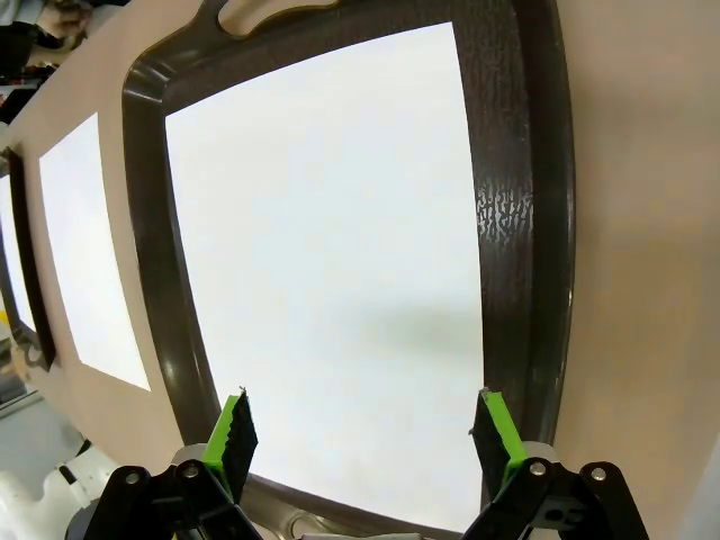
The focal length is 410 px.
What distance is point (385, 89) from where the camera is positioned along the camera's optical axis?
0.602 feet

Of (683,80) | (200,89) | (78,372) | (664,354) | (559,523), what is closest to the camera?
(559,523)

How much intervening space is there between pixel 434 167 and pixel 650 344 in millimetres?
134

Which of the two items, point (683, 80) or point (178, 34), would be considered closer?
point (683, 80)

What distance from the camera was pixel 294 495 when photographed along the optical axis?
1.001ft

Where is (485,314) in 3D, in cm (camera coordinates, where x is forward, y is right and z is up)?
(18.9, 5.8, -1.5)

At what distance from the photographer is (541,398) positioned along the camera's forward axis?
0.177 m

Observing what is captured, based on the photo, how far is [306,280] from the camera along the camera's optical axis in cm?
23.7

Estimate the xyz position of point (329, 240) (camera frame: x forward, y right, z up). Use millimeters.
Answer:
(222, -19, 23)

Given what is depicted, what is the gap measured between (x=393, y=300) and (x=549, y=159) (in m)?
0.106

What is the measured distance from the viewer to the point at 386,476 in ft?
0.817

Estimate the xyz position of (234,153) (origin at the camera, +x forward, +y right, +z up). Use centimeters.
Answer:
(23.8, -8.1, 8.1)

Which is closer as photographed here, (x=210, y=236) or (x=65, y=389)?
(x=210, y=236)

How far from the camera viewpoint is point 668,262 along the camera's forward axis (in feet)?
0.473

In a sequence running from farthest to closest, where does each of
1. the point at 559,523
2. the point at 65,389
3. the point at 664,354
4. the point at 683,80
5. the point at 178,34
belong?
the point at 65,389
the point at 178,34
the point at 664,354
the point at 683,80
the point at 559,523

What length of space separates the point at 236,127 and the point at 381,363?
168 millimetres

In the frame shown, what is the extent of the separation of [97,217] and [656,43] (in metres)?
0.470

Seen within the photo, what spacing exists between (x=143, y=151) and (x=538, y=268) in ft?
0.900

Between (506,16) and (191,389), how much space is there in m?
0.340

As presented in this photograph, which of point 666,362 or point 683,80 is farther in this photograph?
point 666,362

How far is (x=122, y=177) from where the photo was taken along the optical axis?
315 mm

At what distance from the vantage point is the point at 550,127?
14.5 centimetres

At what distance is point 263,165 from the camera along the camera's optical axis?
230mm
